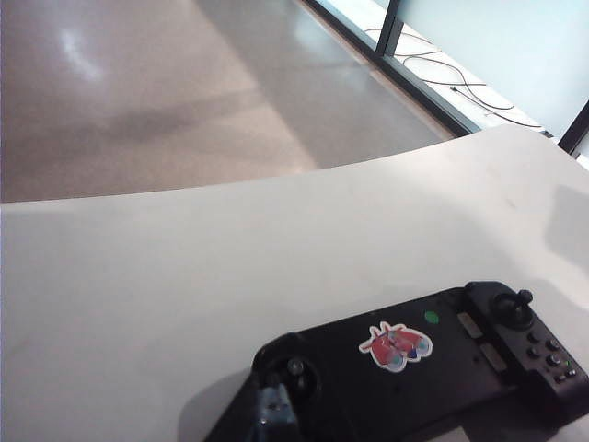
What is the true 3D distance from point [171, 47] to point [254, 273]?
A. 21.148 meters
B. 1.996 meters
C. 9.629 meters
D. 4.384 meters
B. 1.996 meters
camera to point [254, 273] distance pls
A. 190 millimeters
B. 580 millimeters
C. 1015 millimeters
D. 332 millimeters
D. 332 millimeters
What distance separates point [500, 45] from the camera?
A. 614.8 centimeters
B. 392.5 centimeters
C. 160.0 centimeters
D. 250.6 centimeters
C. 160.0 centimeters
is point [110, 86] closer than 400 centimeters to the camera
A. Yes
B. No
A. Yes
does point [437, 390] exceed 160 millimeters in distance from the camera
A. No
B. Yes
B. Yes
